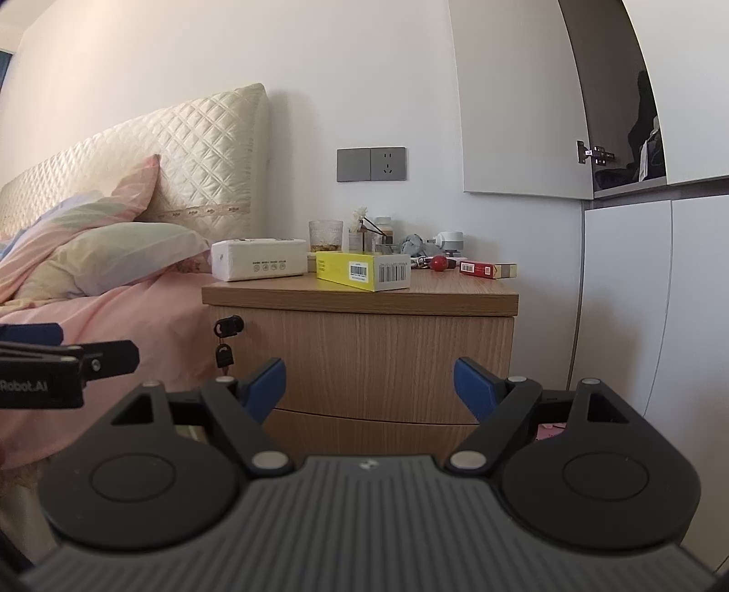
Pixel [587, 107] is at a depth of 26.5 inches.
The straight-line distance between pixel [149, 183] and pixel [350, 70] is 24.0 inches.
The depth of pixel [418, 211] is 31.9 inches.
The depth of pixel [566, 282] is 30.6 inches.
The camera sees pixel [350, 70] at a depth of 30.7 inches.
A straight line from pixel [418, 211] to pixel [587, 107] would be 22.1 inches long.
